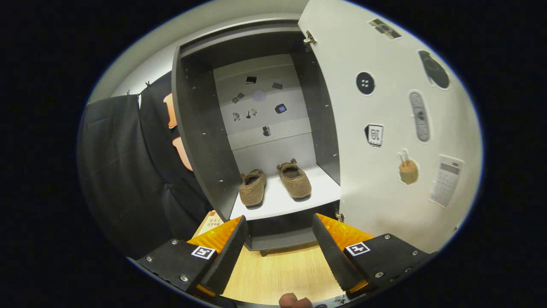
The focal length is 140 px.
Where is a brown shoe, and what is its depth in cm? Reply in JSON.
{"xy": [293, 183], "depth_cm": 37.8}
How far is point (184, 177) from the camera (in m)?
0.74
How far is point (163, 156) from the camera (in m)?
0.69
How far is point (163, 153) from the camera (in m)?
0.68
